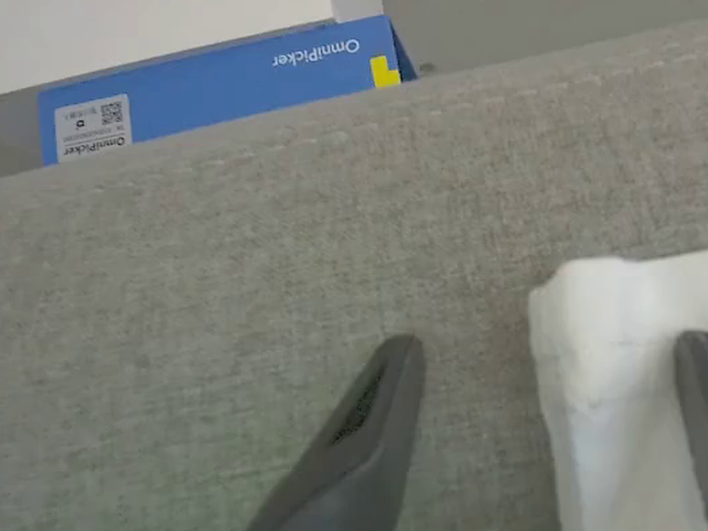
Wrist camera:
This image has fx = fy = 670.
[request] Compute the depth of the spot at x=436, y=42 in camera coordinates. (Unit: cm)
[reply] Roughly 50.9 cm from the viewpoint.
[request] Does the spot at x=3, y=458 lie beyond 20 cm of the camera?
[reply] no
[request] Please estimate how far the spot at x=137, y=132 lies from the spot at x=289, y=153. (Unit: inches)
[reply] The distance is about 11.3 in.
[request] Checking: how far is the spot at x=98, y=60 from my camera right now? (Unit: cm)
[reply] Maybe 40.5 cm.
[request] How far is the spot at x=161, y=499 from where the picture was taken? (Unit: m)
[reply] The spot at x=161, y=499 sits about 0.116 m away.
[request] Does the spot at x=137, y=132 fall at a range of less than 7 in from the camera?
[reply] no
